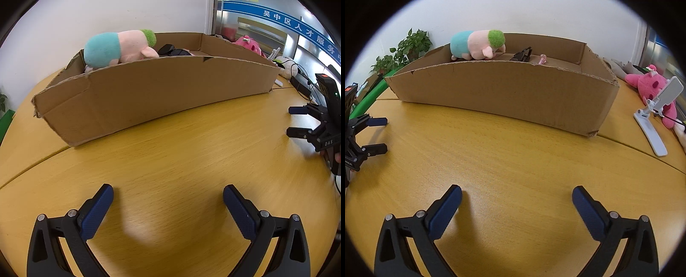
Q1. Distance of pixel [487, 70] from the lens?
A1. From the viewpoint of this photo, pixel [487, 70] is 11.5 cm away.

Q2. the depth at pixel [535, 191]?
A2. The camera sees pixel [535, 191] at a depth of 11.2 cm.

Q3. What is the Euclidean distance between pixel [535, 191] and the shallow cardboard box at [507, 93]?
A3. The distance separating pixel [535, 191] and the shallow cardboard box at [507, 93] is roughly 10.5 cm.

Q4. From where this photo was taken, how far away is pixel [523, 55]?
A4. The estimated depth of pixel [523, 55] from the camera is 28.8 cm.

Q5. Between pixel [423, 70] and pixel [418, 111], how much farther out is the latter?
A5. The depth of pixel [418, 111] exceeds that of pixel [423, 70] by 6.8 cm.

